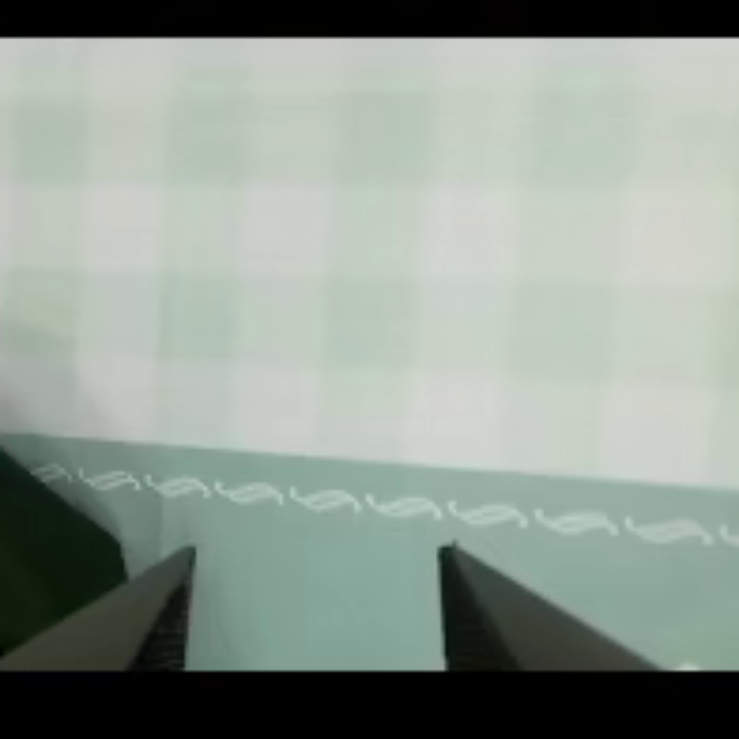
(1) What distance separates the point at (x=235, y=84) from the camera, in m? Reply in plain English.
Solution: The image puts the point at (x=235, y=84) at a depth of 0.381 metres.
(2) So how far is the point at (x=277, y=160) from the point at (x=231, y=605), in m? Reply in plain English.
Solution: The straight-line distance between the point at (x=277, y=160) and the point at (x=231, y=605) is 0.202 metres.
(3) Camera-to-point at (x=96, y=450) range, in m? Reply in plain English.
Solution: From the viewpoint of this photo, the point at (x=96, y=450) is 0.403 metres away.
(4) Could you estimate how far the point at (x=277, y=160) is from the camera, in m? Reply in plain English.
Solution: From the lens, the point at (x=277, y=160) is about 0.380 metres away.
